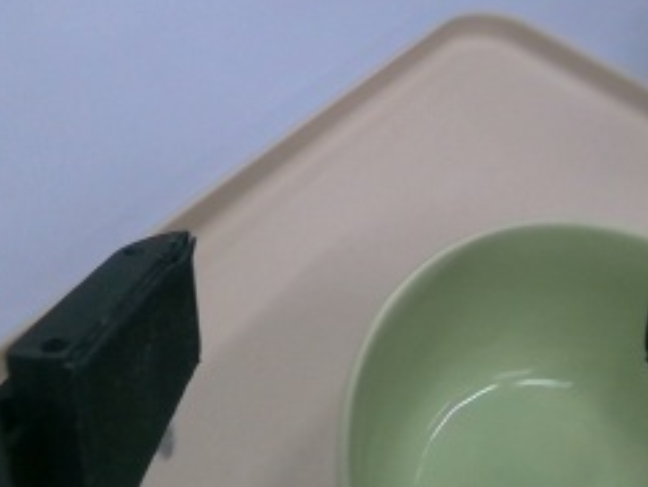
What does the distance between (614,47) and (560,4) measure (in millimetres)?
43

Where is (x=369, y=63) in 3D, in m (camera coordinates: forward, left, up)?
(0.280, -0.023, 0.087)

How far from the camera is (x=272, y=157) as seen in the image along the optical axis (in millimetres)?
227

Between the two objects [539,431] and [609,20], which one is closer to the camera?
[539,431]

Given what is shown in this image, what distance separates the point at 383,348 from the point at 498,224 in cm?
11.3

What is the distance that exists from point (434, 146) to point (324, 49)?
3.10 inches

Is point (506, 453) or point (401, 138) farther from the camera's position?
point (401, 138)

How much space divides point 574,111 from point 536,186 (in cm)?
5.8

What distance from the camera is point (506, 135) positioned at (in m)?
0.256

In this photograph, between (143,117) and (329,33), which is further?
(329,33)

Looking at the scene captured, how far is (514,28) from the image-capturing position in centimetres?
29.1

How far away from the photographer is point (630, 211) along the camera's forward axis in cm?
23.6

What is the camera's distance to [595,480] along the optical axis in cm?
16.8

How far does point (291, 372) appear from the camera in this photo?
18.6 centimetres

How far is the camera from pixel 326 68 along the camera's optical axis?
275mm

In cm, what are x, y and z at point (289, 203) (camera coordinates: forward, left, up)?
(22.4, 1.3, 1.5)

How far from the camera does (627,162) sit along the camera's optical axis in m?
0.253
